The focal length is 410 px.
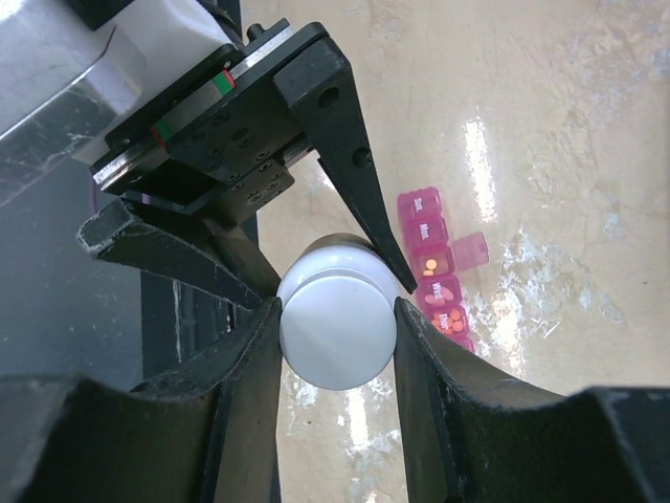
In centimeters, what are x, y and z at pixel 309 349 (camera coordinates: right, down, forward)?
(-1.1, 3.0, 13.4)

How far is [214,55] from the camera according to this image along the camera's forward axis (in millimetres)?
117

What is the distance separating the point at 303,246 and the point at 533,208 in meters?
0.232

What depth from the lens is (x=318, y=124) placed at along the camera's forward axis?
0.423 ft

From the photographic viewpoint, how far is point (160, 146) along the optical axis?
0.128m

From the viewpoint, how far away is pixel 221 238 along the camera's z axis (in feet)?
0.576

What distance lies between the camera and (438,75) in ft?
1.409

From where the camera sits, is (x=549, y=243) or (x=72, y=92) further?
(x=549, y=243)

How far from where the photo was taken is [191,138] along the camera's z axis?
4.84 inches

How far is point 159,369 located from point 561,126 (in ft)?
1.602

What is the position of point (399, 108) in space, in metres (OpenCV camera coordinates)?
(0.059, -0.158, 0.435)

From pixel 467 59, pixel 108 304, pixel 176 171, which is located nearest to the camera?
pixel 176 171

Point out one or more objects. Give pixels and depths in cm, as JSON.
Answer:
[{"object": "cap", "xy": [337, 330], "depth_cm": 13.3}]

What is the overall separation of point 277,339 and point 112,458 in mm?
84

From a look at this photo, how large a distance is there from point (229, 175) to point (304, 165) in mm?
300

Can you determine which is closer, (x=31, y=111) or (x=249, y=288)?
(x=31, y=111)

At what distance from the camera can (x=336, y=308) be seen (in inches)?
5.19

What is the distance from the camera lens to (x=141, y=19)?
0.094 m
